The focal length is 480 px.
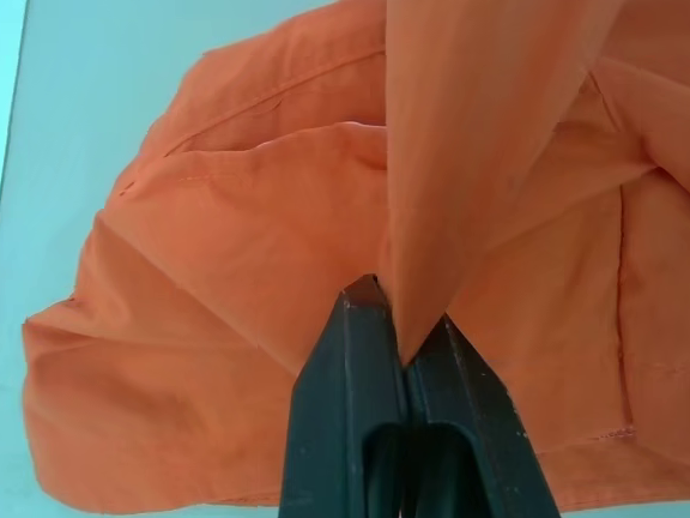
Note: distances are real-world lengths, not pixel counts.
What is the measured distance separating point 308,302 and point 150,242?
4.1cm

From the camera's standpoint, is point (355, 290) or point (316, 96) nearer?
point (355, 290)

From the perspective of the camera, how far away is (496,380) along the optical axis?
67 millimetres

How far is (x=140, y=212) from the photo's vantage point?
114 millimetres

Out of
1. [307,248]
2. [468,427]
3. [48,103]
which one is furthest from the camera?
[48,103]

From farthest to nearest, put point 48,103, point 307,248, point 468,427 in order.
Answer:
point 48,103 → point 307,248 → point 468,427

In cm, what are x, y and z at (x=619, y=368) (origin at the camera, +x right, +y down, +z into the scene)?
(7.3, 2.9, 12.6)

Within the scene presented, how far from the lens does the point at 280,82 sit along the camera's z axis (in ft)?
0.38

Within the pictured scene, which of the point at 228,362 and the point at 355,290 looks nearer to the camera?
the point at 355,290

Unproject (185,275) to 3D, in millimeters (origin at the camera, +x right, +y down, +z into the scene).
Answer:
(-37, 4, 109)

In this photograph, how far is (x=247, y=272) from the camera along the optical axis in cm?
10.8

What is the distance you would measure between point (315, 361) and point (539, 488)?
0.107ft

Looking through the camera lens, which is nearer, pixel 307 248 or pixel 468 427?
pixel 468 427

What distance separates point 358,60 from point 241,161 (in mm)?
37

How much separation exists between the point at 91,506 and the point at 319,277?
0.351 ft

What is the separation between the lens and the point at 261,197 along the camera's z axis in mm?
110

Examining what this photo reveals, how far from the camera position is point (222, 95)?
117 millimetres

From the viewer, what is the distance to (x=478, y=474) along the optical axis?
0.06m

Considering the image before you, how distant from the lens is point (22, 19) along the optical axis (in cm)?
23.9

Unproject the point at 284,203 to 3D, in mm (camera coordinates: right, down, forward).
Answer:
(-14, -13, 109)

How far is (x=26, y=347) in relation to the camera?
0.473 feet

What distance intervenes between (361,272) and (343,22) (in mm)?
61
